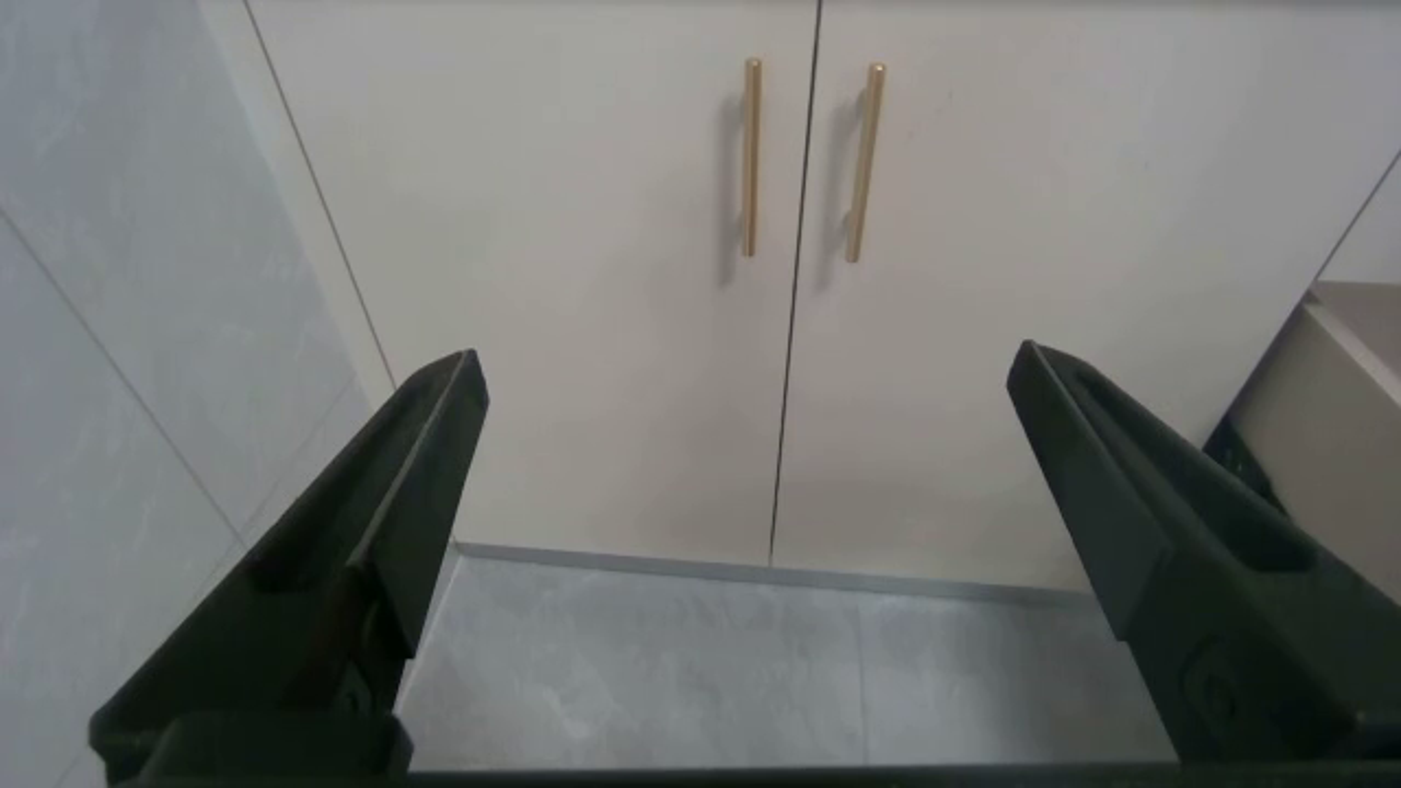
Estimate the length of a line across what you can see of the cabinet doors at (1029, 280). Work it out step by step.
Physical size ≈ 39.3 cm
Endpoints: (801, 260), (1294, 304)
Apparent size = sqrt((1294 - 801)^2 + (304 - 260)^2) = 495 px
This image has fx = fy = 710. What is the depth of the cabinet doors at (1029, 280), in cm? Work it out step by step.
Distance = focal length * physical size / apparent size = 710 * 39.3 / 495 = 56.4 cm
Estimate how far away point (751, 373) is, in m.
0.661
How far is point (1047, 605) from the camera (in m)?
0.931
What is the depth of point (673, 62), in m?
0.478
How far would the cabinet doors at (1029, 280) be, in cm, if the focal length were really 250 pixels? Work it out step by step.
Distance = focal length * physical size / apparent size = 250 * 39.3 / 495 = 19.8 cm
